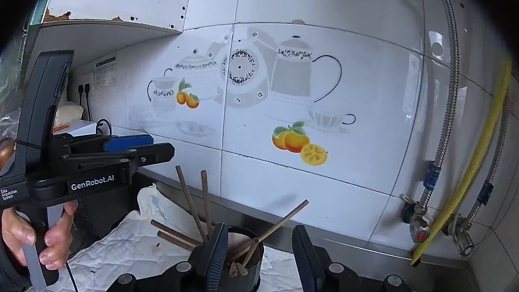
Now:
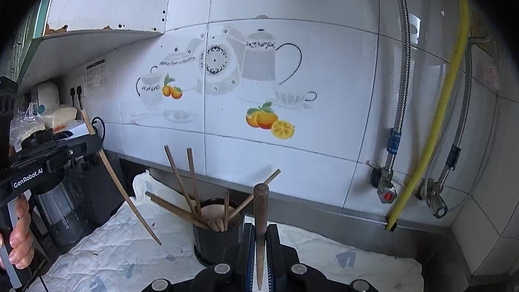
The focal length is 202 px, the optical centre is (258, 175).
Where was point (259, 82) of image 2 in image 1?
[291, 98]
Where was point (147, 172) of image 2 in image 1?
[154, 186]
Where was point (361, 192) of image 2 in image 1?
[389, 226]
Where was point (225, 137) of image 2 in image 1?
[246, 157]
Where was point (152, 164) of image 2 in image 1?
[160, 178]
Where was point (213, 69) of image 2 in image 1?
[237, 77]
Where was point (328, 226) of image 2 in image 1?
[351, 261]
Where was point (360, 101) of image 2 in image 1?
[401, 129]
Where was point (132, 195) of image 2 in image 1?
[136, 209]
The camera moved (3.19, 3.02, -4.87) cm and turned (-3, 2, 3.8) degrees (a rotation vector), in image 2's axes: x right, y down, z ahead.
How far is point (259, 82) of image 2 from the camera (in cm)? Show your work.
Same point in image 1: (291, 98)
Lens distortion: too large to triangulate
Estimated depth ≈ 35.4 cm
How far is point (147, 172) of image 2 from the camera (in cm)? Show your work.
Same point in image 1: (154, 186)
Lens distortion: too large to triangulate
Estimated depth ≈ 51.7 cm
